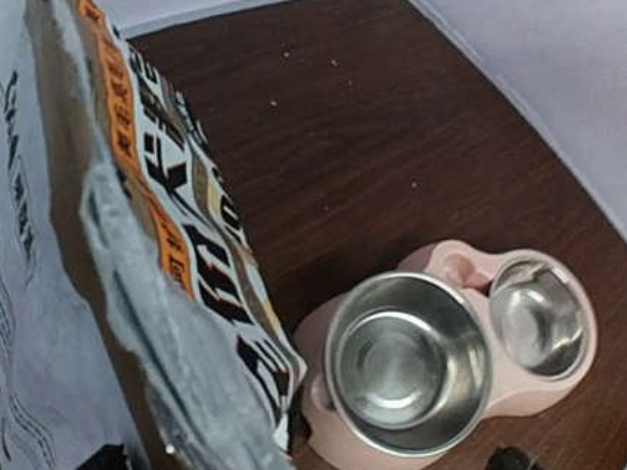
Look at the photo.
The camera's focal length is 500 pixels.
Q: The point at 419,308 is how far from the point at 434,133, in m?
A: 0.256 meters
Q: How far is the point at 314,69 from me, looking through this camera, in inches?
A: 22.2 inches
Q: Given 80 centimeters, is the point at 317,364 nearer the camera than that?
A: Yep
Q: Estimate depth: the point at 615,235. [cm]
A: 57.8 centimeters
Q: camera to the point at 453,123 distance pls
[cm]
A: 58.6 centimeters
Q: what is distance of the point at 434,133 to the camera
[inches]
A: 22.3 inches
